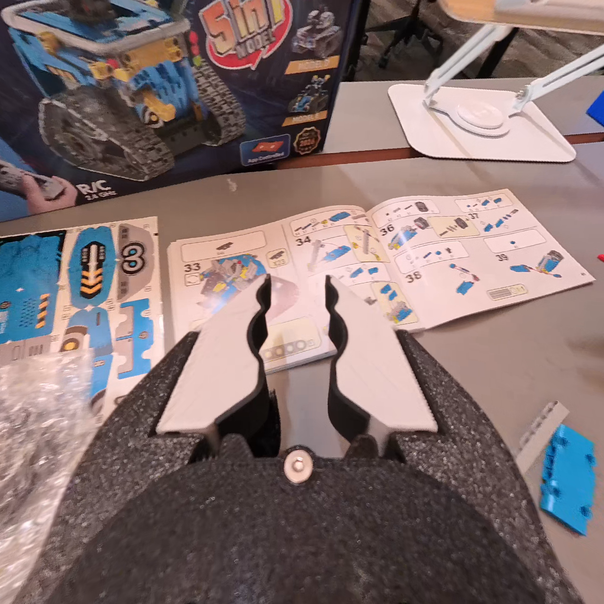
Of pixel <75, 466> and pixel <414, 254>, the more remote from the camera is pixel <414, 254>.
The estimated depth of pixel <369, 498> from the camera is five centimetres.
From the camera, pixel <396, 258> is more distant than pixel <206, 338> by fourteen centimetres.
